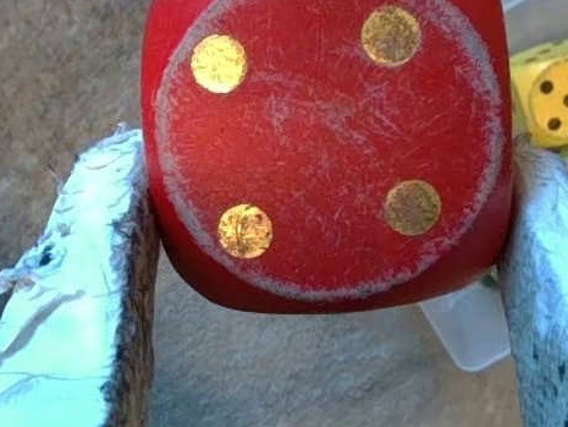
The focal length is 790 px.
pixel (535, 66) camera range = 0.44 m.
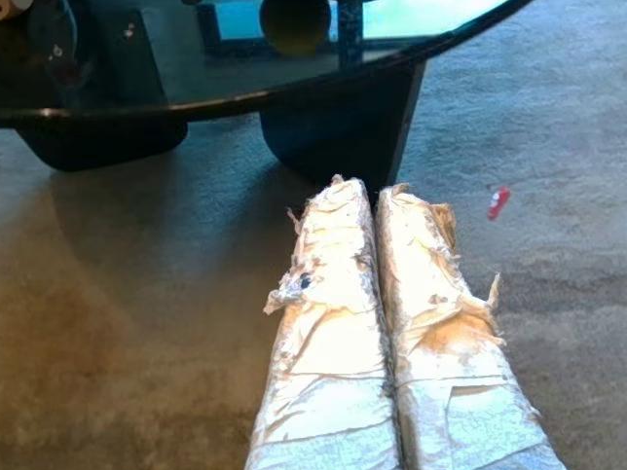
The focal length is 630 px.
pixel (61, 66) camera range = 0.49 m.
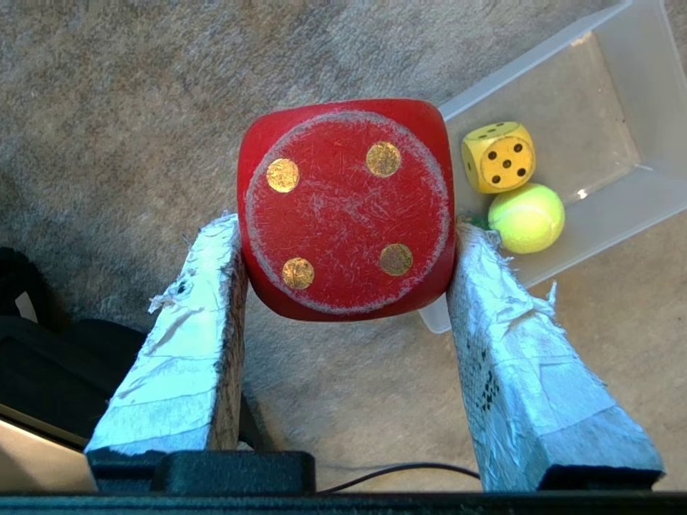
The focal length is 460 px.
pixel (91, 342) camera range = 0.43 m.
